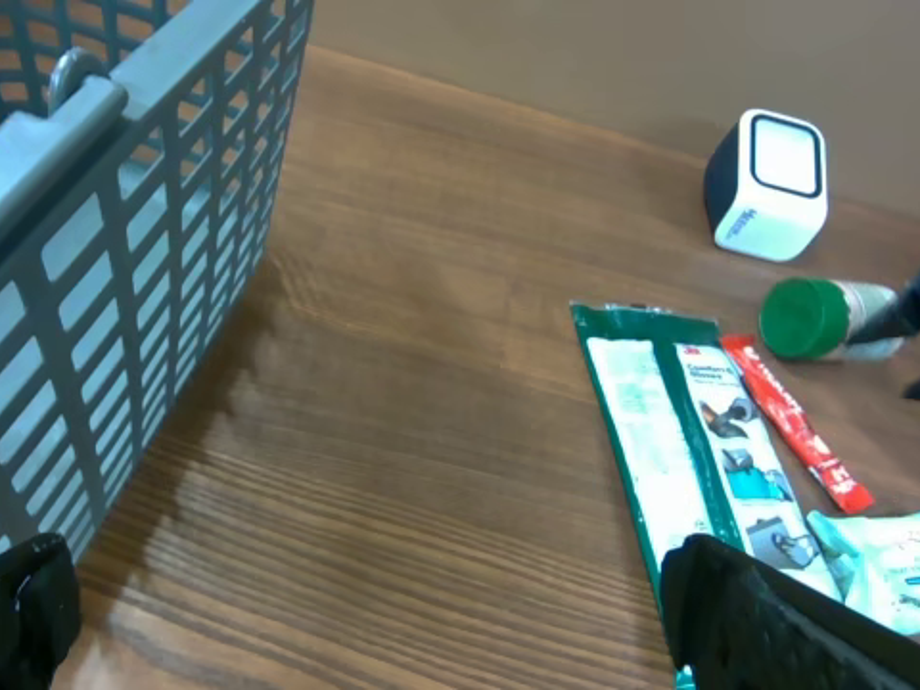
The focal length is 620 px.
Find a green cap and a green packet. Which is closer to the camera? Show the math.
Green cap: pixel (805, 313), depth: about 48.8 cm
Green packet: pixel (704, 478), depth: about 42.8 cm
Comparison: 42.8 < 48.8
Closer: green packet
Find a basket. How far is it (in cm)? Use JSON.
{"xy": [25, 144], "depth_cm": 13.7}
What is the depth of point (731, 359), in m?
0.50
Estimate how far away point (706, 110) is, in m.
0.66
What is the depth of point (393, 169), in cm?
58.7
